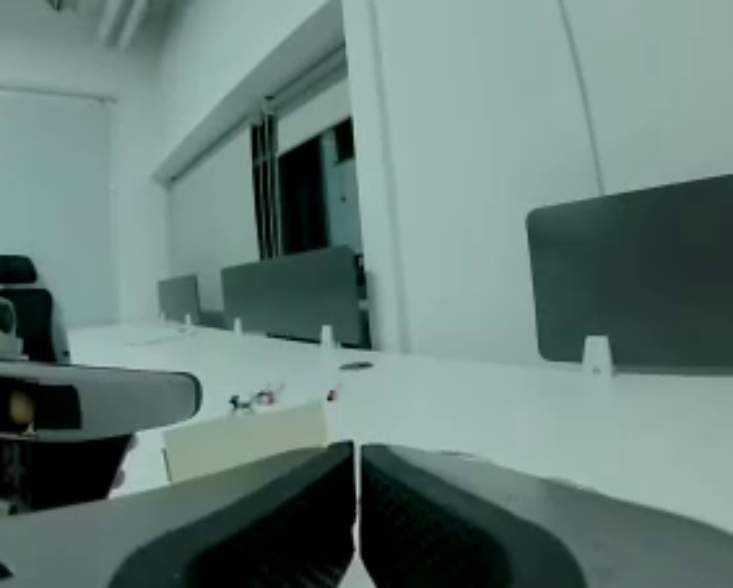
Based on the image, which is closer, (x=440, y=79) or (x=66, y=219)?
(x=440, y=79)

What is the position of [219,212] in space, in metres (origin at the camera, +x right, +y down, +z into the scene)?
(-0.804, -0.439, 2.038)

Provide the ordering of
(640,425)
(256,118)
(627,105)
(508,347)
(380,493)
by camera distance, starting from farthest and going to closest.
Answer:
(256,118)
(508,347)
(627,105)
(640,425)
(380,493)

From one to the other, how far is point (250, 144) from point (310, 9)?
0.789 m

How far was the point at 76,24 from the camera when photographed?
207.7 cm

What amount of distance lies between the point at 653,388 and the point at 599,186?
1.141 feet

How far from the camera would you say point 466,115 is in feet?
2.548

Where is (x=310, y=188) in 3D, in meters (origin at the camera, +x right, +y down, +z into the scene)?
(-0.233, -0.436, 1.588)

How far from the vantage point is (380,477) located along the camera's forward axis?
0.096 metres

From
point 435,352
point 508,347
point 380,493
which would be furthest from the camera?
point 435,352

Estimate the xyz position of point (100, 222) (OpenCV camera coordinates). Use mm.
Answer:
(-1806, -453, 2326)

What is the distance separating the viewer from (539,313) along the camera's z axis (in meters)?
0.592

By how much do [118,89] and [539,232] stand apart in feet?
10.039

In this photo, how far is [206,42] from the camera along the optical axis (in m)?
1.798

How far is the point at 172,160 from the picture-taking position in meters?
2.229

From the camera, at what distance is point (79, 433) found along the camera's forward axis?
14.9 cm

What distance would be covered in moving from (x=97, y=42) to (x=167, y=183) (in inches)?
48.13

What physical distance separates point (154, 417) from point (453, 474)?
0.149 m

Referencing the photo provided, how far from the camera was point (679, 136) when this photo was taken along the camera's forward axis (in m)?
0.498

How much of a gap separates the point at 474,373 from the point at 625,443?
0.326m

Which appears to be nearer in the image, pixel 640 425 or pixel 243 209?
pixel 640 425

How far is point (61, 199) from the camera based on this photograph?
7.026 feet

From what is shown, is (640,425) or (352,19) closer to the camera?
(640,425)
